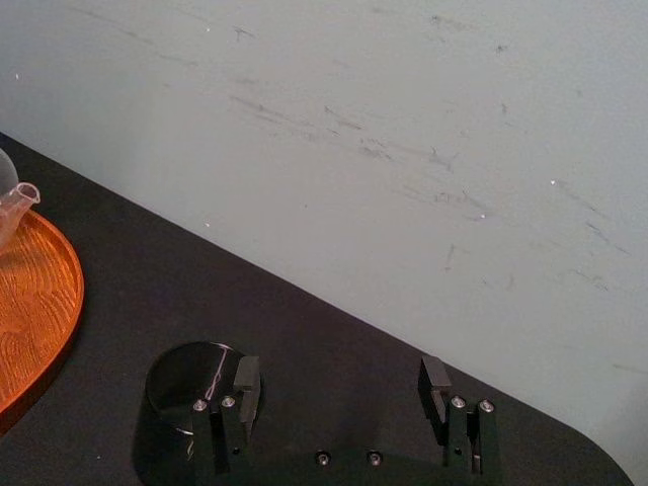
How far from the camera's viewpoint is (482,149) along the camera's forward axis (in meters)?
0.35

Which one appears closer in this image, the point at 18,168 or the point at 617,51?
the point at 617,51

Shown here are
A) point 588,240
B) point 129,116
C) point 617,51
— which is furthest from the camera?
point 129,116

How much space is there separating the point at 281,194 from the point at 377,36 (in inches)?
6.93

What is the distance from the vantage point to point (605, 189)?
0.33 meters

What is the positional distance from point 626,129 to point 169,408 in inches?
15.78

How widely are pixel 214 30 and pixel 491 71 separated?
0.860 feet

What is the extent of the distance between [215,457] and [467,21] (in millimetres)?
351

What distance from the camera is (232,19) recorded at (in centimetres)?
37.8

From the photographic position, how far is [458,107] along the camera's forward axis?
34.6cm

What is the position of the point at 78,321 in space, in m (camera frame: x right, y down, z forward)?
(-0.178, 0.052, 0.283)

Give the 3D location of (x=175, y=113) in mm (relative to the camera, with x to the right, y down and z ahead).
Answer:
(-164, -147, 431)

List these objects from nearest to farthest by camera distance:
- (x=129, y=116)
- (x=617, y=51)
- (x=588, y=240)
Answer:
1. (x=617, y=51)
2. (x=588, y=240)
3. (x=129, y=116)

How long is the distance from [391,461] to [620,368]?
373 mm

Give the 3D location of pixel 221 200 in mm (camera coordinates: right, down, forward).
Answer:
(-118, -54, 450)

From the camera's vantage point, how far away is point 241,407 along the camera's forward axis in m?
0.15

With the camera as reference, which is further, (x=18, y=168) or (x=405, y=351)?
(x=18, y=168)

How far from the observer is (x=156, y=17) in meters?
0.40

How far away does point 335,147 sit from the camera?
0.39m

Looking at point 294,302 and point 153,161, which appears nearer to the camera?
point 294,302

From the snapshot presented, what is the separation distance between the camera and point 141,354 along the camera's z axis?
0.29 meters

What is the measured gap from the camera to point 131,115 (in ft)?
1.47

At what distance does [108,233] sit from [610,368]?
517 mm
